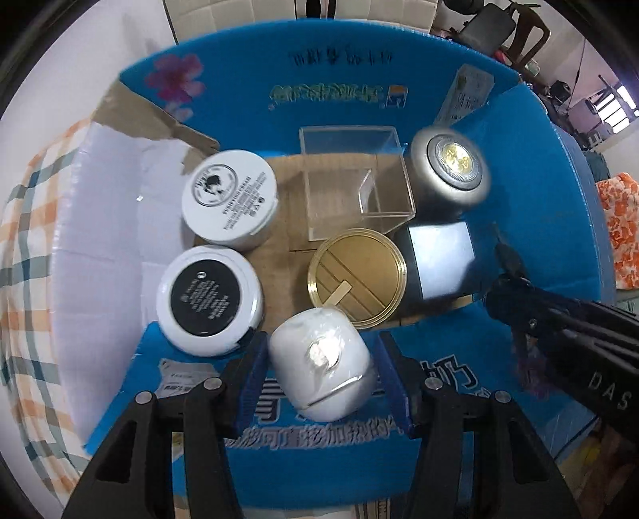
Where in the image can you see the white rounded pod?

<322, 361>

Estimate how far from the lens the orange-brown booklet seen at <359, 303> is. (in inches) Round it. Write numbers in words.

Not in view.

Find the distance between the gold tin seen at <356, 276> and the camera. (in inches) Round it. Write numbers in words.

Six inches.

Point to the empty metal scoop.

Not found.

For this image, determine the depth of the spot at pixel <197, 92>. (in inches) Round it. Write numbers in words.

Five inches.

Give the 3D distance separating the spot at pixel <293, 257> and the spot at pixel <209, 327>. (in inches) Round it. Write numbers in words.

Three inches.

